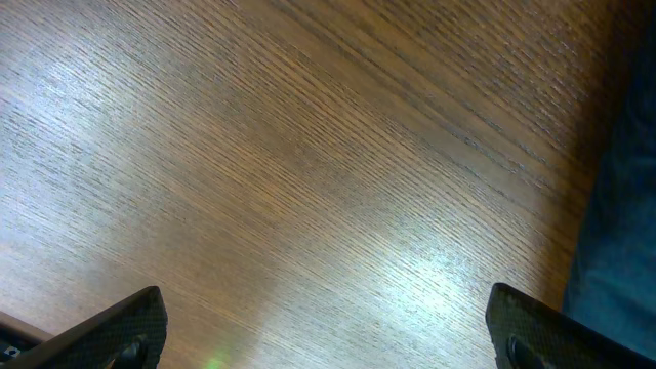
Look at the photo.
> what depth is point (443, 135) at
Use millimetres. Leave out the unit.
144
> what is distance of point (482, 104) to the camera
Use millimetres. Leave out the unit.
135
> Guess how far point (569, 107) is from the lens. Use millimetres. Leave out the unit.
131
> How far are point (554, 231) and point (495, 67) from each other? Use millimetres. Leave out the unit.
87
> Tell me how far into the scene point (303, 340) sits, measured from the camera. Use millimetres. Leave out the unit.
224
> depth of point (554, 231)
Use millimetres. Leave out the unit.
159
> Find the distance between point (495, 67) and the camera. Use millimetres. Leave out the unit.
128
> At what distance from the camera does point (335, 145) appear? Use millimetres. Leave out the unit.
152
